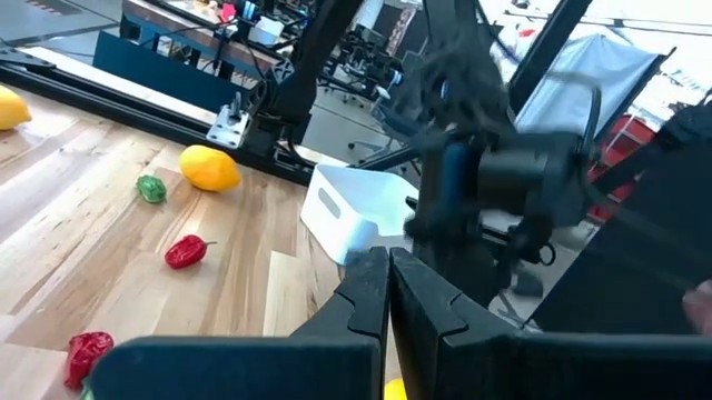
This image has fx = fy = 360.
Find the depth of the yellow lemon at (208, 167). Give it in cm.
About 46.0 cm.
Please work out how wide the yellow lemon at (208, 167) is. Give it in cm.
About 7.0 cm.
